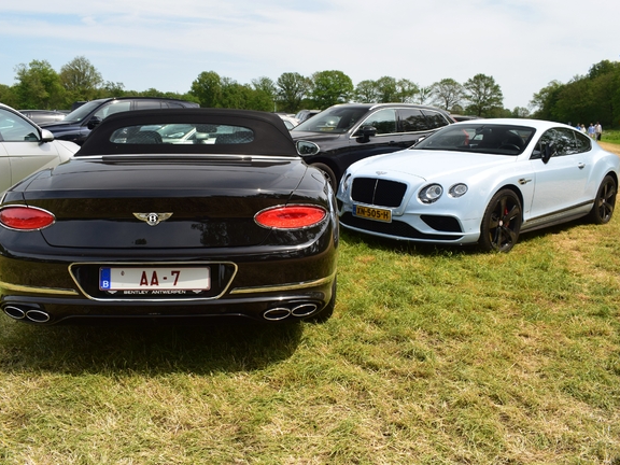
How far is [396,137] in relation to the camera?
28.7ft

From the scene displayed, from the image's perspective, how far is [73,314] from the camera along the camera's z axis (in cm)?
259

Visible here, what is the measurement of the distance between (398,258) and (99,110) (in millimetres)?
7936

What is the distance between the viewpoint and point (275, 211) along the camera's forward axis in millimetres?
2682

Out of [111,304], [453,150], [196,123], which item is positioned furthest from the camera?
[453,150]

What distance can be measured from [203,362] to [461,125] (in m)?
5.18

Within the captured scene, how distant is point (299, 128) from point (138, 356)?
21.5ft

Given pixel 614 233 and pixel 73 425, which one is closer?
pixel 73 425

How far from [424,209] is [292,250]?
2935 mm

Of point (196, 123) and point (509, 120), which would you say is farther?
point (509, 120)

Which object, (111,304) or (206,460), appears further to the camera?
(111,304)

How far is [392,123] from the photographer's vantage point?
29.1ft

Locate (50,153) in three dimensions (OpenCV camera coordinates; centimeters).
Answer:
(-311, -95, 656)

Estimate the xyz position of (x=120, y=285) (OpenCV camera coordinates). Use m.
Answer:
(-0.88, 0.25, 2.56)

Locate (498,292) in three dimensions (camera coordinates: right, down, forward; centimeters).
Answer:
(148, 47, 434)

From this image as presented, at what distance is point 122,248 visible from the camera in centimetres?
252

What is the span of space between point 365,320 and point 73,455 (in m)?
2.02

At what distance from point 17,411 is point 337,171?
591cm

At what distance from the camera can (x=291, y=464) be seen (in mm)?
2150

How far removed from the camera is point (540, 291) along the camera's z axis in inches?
172

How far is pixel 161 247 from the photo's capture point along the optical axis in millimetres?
2538

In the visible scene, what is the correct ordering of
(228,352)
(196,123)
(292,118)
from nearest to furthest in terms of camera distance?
(228,352) → (196,123) → (292,118)

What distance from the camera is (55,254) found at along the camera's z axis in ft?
8.31
